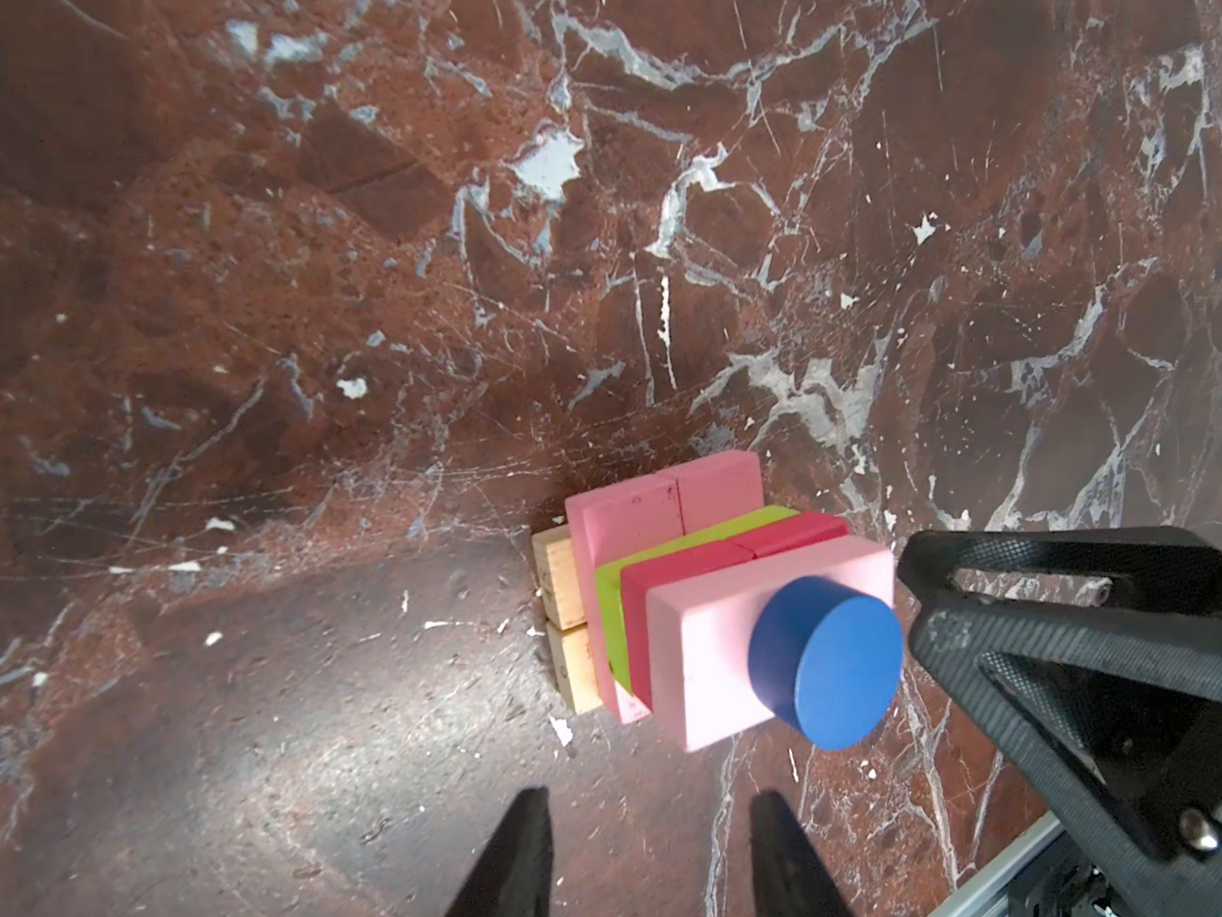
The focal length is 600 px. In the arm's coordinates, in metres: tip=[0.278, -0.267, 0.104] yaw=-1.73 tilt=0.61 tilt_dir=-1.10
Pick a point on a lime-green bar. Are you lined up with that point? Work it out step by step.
Lime-green bar: pixel (618, 646)
Spot straight below the gripper: (491, 635)
Gap right in the image ~ 0.023 m
Gap up in the image ~ 0.005 m
Image right, in the arm's axes = (cos(yaw), sin(yaw)) = (cos(-1.73), sin(-1.73)) = (-0.159, -0.987)
Image up, in the arm's axes = (-sin(yaw), cos(yaw)) = (0.987, -0.159)
Move = gap right * image right + gap up * image up = 0.023 * (-0.159, -0.987) + 0.005 * (0.987, -0.159) = (0.001, -0.023) m
Goal = tip + move = (0.278, -0.267) + (0.001, -0.023) = (0.279, -0.290) m
Length of the move = sqrt(0.001**2 + (-0.023)**2) = 0.023 m
Lined up (within 0.02 m)? 0.023 >= 0.02, so no
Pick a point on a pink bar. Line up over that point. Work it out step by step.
Pink bar: pixel (701, 612)
Spot straight below the gripper: (491, 635)
Gap right in the image ~ 0.023 m
Gap up in the image ~ 0.024 m
Image right, in the arm's axes = (cos(yaw), sin(yaw)) = (cos(-1.73), sin(-1.73)) = (-0.159, -0.987)
Image up, in the arm's axes = (-sin(yaw), cos(yaw)) = (0.987, -0.159)
Move = gap right * image right + gap up * image up = 0.023 * (-0.159, -0.987) + 0.024 * (0.987, -0.159) = (0.020, -0.027) m
Goal = tip + move = (0.278, -0.267) + (0.020, -0.027) = (0.298, -0.294) m
Length of the move = sqrt(0.020**2 + (-0.027)**2) = 0.034 m
Already lined up (within 0.02 m)? 0.034 >= 0.02, so no
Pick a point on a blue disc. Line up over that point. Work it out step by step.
Blue disc: pixel (825, 660)
Spot straight below the gripper: (491, 635)
Gap right in the image ~ 0.041 m
Gap up in the image ~ 0.017 m (as if seen from straight overhead; perspective puts the point's pixel below the landing spot)
Image right, in the arm's axes = (cos(yaw), sin(yaw)) = (cos(-1.73), sin(-1.73)) = (-0.159, -0.987)
Image up, in the arm's axes = (-sin(yaw), cos(yaw)) = (0.987, -0.159)
Move = gap right * image right + gap up * image up = 0.041 * (-0.159, -0.987) + 0.017 * (0.987, -0.159) = (0.010, -0.043) m
Goal = tip + move = (0.278, -0.267) + (0.010, -0.043) = (0.288, -0.310) m
Length of the move = sqrt(0.010**2 + (-0.043)**2) = 0.044 m
Already lined up (within 0.02 m)? 0.044 >= 0.02, so no
